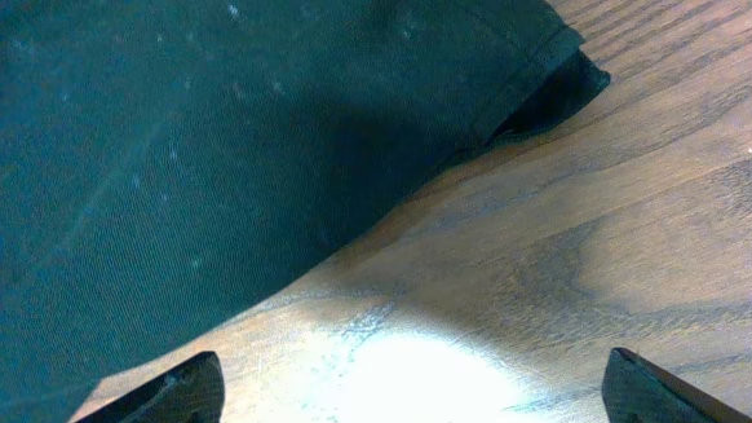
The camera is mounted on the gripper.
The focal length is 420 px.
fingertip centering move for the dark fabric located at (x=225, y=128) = Left by 7cm, then up by 4cm
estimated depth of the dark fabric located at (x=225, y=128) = 16cm
